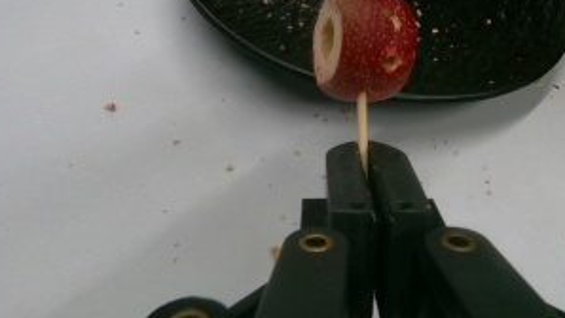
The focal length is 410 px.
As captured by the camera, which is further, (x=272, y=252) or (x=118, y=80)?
(x=118, y=80)

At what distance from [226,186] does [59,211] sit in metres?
0.055

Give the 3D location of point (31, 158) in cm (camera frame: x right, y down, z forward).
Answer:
(-8.9, 0.0, 15.4)

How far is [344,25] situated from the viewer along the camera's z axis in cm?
8.9

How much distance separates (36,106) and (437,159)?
161 millimetres

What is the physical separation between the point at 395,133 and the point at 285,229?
0.216 feet

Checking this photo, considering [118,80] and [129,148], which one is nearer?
[129,148]

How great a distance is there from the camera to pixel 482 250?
0.215 ft

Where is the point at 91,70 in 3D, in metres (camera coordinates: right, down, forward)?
(-0.080, -0.038, 0.181)

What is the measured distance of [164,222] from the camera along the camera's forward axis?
0.468ft

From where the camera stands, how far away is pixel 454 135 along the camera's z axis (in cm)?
17.4

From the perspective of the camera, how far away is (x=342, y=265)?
0.215 ft

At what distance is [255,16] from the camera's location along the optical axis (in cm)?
18.5

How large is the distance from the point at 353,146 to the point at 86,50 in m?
0.141

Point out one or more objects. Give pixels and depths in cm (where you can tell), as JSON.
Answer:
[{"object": "thin wooden skewer", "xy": [361, 116]}, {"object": "black plate", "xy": [488, 12], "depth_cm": 21.2}]

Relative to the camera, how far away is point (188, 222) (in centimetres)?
14.3

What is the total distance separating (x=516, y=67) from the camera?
0.174 metres

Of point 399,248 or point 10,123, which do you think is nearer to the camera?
point 399,248
